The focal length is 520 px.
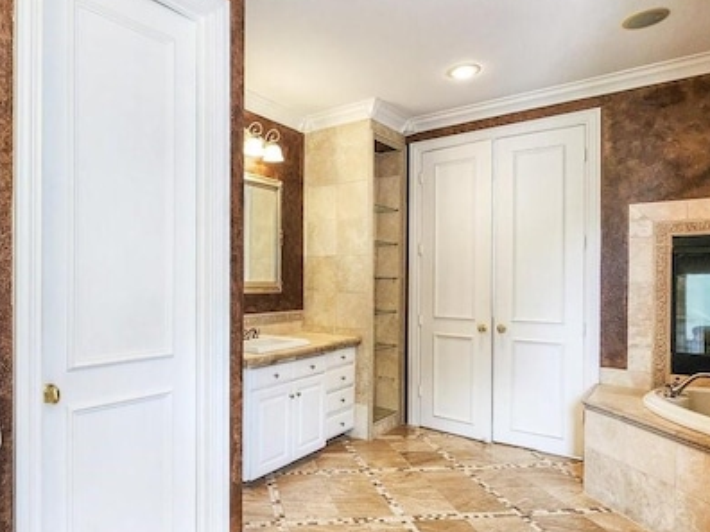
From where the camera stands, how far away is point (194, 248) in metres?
1.98

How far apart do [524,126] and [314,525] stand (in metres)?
3.13

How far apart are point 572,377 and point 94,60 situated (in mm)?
3485

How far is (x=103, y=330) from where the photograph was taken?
5.41 feet

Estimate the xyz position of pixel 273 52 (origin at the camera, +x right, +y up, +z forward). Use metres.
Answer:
(-0.50, 1.23, 3.11)

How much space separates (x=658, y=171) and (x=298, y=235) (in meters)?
2.43

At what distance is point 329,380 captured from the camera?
3629 millimetres

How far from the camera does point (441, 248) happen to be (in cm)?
437

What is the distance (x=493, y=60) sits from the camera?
11.2 feet

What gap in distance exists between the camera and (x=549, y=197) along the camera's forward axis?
397cm

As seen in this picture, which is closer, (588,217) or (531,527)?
(531,527)

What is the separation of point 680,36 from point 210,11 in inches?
103

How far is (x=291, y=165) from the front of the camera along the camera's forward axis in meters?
4.16

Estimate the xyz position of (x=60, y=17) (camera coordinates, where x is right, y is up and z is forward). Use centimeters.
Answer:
(-95, 79, 160)

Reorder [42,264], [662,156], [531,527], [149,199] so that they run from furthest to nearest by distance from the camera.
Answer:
[662,156] > [531,527] > [149,199] > [42,264]

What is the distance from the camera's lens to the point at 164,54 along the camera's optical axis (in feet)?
6.43

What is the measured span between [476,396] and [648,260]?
1470mm

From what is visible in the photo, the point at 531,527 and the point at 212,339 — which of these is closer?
the point at 212,339

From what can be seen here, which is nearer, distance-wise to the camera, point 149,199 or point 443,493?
point 149,199

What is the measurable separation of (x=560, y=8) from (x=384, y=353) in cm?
272

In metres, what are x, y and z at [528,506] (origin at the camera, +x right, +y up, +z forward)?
(0.93, -1.34, 2.91)

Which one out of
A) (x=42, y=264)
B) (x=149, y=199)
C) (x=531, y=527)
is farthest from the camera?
(x=531, y=527)

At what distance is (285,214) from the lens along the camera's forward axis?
13.4ft
